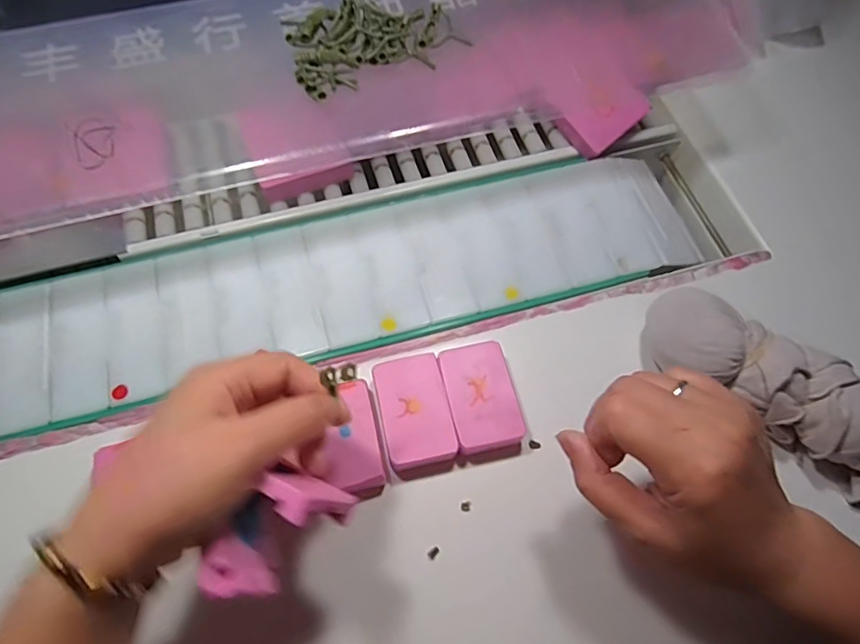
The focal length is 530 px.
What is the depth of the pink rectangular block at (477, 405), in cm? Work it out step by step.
Edge pixels: (469, 345), (495, 450)
True size ≈ 7.4 cm
Apparent size = sqrt((495 - 469)^2 + (450 - 345)^2) = 108 px
Distance from the camera = focal length * true size / apparent size = 530 * 7.4 / 108 = 36.3 cm
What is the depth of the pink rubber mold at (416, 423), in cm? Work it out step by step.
Edge pixels: (402, 357), (429, 467)
True size ≈ 7.6 cm
Apparent size = sqrt((429 - 402)^2 + (467 - 357)^2) = 113 px
Distance from the camera = focal length * true size / apparent size = 530 * 7.6 / 113 = 35.6 cm
